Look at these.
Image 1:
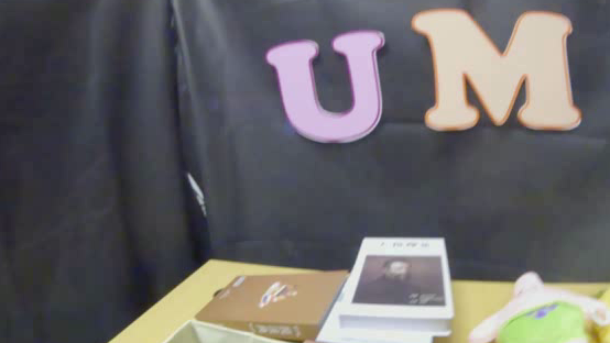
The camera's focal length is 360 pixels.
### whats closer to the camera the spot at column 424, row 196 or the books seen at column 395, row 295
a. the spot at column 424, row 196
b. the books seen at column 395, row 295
b

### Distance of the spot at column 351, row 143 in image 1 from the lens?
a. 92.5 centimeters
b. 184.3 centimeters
a

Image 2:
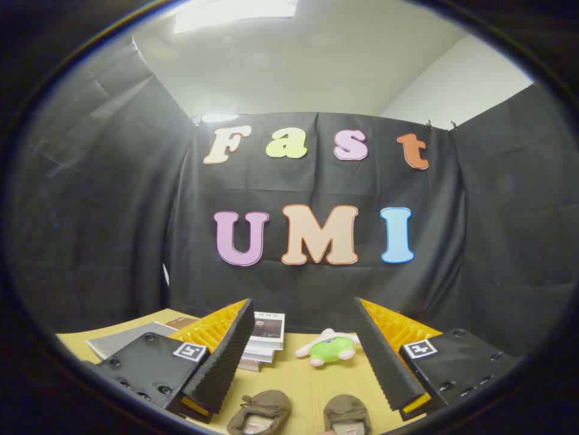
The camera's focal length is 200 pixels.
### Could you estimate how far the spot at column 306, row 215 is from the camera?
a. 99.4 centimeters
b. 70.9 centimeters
a

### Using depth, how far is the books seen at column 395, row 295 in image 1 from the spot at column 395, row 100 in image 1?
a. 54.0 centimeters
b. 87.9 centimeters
a

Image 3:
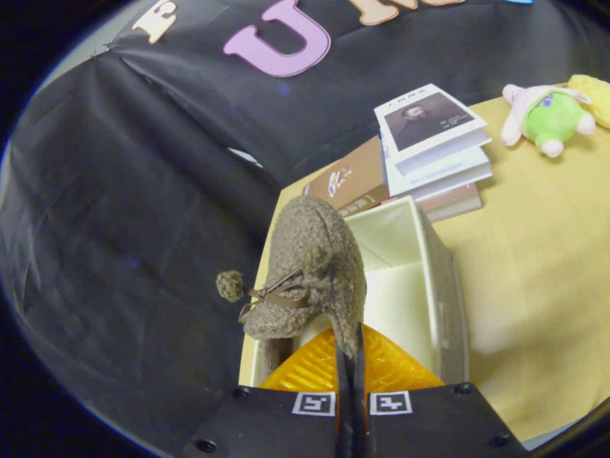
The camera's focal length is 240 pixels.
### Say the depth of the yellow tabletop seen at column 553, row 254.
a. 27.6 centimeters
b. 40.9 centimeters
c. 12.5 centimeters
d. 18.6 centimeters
d

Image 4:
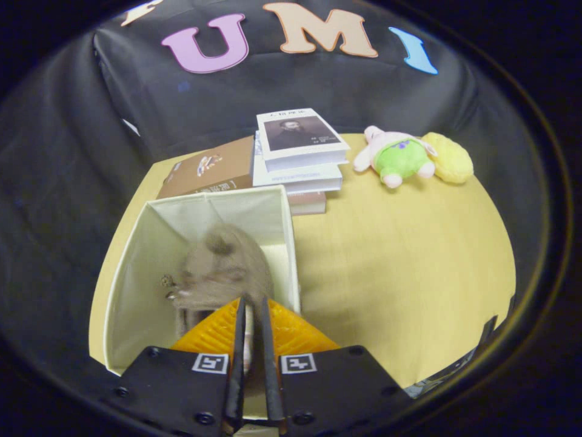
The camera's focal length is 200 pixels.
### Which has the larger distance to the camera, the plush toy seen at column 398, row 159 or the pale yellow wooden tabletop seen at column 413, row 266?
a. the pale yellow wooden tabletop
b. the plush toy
b

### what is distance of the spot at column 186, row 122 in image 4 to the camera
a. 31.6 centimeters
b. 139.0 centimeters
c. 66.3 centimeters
c

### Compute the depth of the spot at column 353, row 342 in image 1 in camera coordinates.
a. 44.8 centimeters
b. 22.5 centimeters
a

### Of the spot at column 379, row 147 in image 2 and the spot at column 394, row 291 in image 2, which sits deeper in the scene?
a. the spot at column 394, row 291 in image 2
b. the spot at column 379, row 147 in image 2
b

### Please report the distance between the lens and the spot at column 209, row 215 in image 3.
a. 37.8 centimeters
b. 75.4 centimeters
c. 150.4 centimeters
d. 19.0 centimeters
b

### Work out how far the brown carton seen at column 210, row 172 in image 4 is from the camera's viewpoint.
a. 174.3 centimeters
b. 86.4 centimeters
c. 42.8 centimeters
c

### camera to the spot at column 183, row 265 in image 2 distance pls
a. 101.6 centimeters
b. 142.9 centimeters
a

